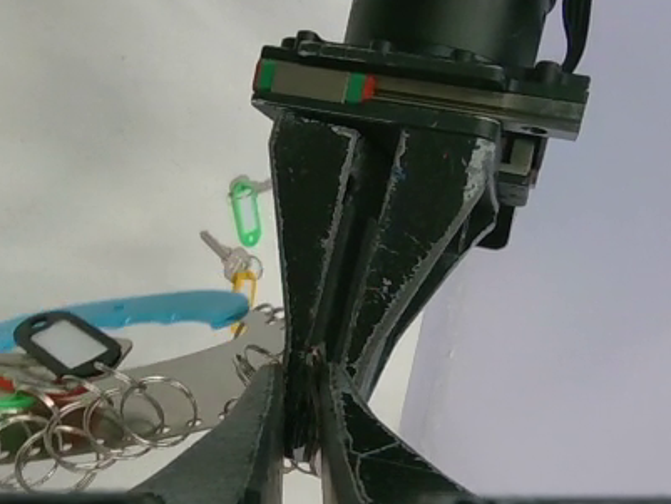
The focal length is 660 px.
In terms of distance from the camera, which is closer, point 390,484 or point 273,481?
point 390,484

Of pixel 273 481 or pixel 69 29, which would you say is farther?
pixel 69 29

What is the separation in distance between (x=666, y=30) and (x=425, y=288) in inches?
24.77

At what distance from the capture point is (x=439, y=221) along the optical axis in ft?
0.488

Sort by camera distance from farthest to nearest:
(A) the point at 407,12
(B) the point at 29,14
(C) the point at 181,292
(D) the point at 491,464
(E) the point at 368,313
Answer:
(D) the point at 491,464, (C) the point at 181,292, (B) the point at 29,14, (A) the point at 407,12, (E) the point at 368,313

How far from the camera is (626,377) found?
1.986ft

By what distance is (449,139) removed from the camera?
0.492ft

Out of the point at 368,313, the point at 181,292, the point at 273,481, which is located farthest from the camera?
the point at 181,292

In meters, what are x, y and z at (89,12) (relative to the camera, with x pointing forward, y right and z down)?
(0.373, -0.139, -0.135)

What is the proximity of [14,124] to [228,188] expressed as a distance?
15.9 cm

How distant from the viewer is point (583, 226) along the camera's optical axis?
0.673 meters

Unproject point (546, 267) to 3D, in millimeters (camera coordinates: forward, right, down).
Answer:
(680, 216, 16)

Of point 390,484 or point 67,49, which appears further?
point 67,49

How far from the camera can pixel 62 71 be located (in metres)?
0.361

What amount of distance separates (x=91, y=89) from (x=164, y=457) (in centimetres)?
24.1

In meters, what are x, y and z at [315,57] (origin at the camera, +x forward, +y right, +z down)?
(0.160, -0.005, -0.046)

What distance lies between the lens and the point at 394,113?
0.504ft

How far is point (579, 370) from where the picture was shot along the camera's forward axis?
63.0cm

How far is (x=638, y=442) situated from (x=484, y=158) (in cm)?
53.1

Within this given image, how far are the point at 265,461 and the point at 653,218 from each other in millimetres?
635

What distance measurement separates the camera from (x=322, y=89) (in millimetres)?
159

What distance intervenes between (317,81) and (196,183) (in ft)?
0.975

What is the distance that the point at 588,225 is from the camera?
0.670 meters
